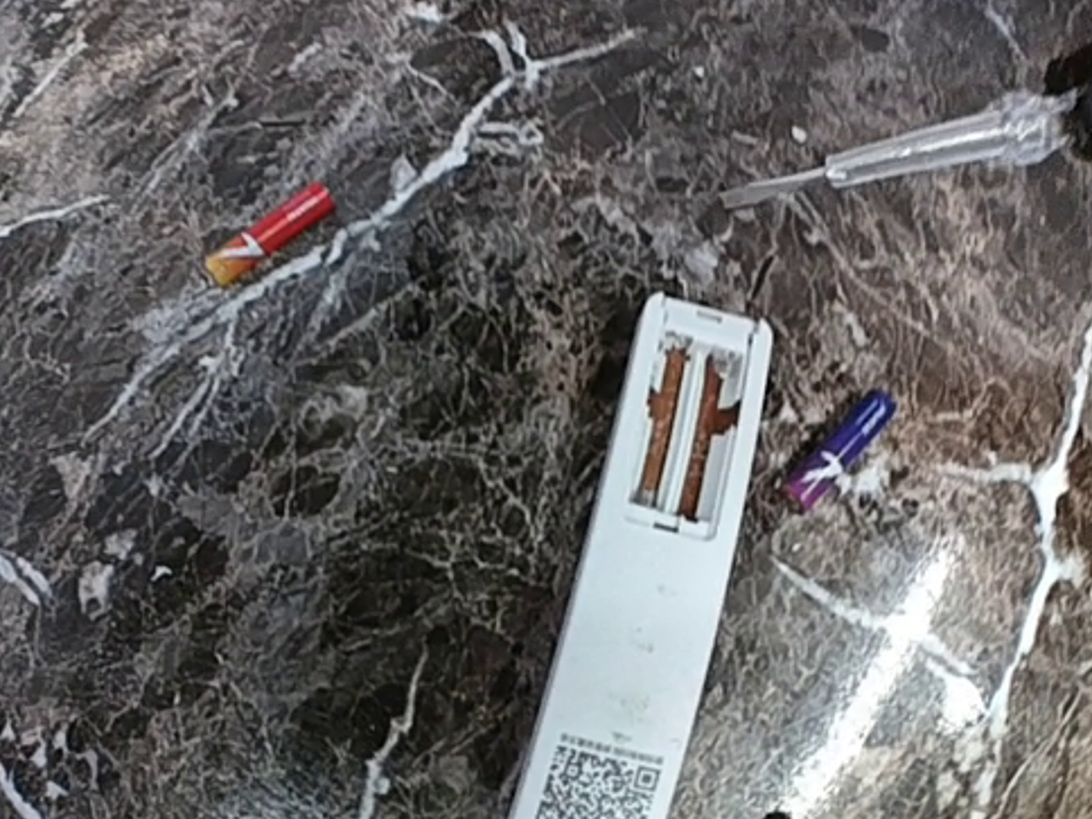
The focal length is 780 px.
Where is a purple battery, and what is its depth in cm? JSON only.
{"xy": [813, 481], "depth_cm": 19.3}
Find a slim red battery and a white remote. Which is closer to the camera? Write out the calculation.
Slim red battery: pixel (233, 262), depth ≈ 21.8 cm
White remote: pixel (628, 668), depth ≈ 17.2 cm
Depths: 17.2 < 21.8
Closer: white remote
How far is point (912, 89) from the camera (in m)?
0.235
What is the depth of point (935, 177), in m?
0.225
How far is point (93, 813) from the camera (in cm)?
18.8
